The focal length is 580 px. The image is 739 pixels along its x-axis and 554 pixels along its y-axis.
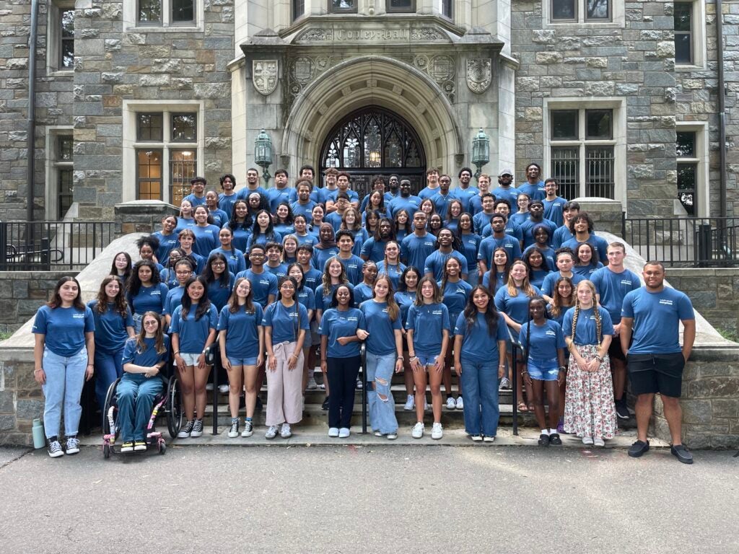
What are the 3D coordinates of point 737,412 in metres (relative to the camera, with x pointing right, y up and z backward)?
(3.40, -1.25, -5.32)

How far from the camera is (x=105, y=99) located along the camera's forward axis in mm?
12055

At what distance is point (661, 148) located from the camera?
12.0 m

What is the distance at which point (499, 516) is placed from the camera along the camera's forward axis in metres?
3.79

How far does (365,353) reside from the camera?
5.64 m

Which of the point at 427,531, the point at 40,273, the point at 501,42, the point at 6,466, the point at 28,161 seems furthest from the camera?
the point at 28,161

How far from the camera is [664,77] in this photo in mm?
12008

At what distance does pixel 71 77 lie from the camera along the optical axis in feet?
44.3

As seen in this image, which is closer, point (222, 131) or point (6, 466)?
point (6, 466)

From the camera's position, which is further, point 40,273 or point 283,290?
point 40,273

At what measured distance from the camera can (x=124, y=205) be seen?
9281mm

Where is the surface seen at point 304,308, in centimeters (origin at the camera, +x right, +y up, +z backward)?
(-66, -32, -578)

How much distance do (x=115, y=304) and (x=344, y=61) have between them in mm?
7091

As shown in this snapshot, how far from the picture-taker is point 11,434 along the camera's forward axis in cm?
553

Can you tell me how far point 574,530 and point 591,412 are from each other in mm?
1964

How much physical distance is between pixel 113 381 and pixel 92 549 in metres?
2.52

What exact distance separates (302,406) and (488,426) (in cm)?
183

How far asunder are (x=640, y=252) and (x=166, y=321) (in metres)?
7.98

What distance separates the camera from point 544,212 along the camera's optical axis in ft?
25.7

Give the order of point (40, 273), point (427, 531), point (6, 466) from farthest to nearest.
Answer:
point (40, 273), point (6, 466), point (427, 531)

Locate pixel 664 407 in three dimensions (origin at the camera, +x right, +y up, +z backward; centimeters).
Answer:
(268, -119, -524)

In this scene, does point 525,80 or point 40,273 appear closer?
point 40,273

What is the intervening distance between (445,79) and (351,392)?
7.43m
